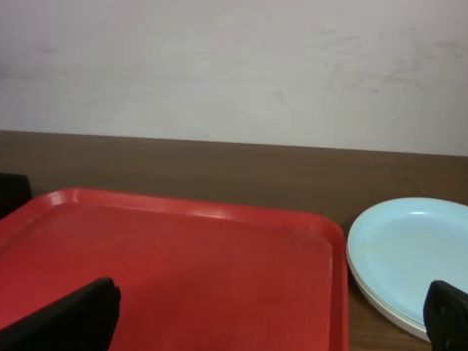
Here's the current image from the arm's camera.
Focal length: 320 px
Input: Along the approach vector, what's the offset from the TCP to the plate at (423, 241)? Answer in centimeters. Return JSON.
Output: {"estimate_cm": 22.9}
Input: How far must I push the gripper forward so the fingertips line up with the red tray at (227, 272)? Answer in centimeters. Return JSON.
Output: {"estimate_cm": 18.8}
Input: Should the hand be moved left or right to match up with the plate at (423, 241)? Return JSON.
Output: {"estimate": "right"}
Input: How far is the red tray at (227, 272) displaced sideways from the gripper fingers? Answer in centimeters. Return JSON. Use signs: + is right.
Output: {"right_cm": -4.5}
